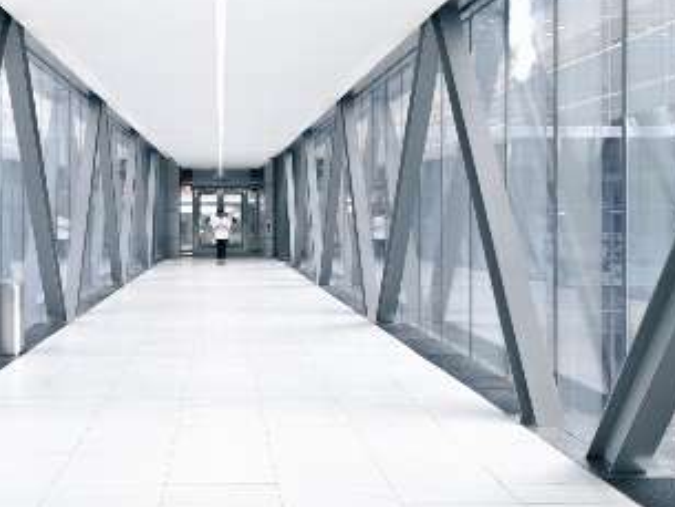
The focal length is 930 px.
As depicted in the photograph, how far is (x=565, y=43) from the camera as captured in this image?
951 cm

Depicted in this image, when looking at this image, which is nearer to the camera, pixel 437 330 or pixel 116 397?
pixel 116 397

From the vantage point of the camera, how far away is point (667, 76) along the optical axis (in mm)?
7548

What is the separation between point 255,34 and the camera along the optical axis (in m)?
10.1

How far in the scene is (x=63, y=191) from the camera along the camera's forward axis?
65.2ft

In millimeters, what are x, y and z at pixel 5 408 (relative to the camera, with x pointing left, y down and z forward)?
(2893, 1359, 7892)

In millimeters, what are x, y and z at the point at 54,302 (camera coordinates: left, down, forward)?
(4409, 767, 14121)

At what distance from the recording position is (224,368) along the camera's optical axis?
10243 mm

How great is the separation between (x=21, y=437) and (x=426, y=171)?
420 inches

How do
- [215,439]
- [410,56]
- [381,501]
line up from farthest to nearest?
[410,56] > [215,439] > [381,501]

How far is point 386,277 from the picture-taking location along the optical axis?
46.1 ft

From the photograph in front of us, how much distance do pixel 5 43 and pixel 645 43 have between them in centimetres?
608

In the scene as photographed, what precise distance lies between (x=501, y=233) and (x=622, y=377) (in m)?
2.82

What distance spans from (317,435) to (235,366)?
3349mm

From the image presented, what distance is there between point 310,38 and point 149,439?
542 cm

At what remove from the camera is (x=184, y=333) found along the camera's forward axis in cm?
1326

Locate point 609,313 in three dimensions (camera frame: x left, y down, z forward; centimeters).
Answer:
(-272, 59, 987)

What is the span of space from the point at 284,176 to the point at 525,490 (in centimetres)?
2731

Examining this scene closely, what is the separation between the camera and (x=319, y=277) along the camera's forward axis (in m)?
22.7

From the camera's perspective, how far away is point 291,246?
103 feet

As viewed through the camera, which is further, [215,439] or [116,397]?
[116,397]

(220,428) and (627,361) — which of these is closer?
(627,361)

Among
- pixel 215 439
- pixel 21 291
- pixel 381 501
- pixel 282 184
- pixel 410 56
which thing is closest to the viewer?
pixel 381 501
